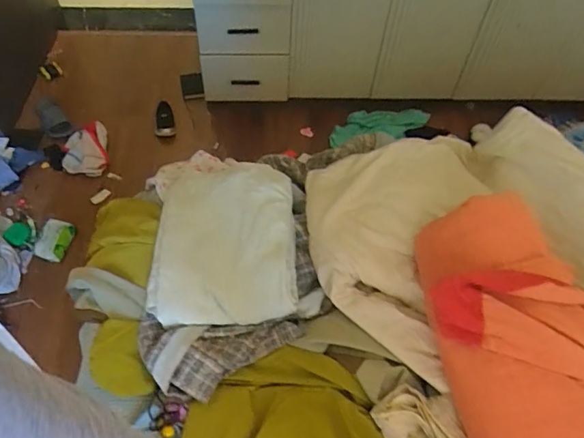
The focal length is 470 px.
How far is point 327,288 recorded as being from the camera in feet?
2.751

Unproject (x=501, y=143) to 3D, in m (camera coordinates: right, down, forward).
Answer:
(0.401, -0.145, 0.929)

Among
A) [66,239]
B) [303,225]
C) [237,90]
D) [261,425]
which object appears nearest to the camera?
[261,425]

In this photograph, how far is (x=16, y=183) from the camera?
5.602 ft

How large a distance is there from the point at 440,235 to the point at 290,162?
421mm

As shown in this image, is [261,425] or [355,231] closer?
[261,425]

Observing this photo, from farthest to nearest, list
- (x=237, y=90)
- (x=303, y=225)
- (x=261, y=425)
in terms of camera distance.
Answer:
1. (x=237, y=90)
2. (x=303, y=225)
3. (x=261, y=425)

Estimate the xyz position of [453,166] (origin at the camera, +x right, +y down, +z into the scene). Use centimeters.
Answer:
(31.9, -10.5, 95.6)

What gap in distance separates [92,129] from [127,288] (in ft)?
3.886

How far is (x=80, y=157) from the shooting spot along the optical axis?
1.789 metres

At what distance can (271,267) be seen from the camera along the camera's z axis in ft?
2.745

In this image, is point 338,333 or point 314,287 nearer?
point 338,333

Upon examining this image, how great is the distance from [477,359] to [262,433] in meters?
0.338

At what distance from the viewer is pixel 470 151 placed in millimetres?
978

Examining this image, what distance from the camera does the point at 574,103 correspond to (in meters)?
2.128

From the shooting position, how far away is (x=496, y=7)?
175.6 centimetres

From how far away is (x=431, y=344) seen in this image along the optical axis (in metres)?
0.770

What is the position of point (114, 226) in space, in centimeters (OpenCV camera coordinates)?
(-39.6, 1.6, 103.7)

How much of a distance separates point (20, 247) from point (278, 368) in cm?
120.9

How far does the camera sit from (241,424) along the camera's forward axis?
77.7 centimetres

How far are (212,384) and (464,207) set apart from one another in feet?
1.641

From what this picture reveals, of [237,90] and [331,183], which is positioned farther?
[237,90]

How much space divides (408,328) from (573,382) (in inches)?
9.09
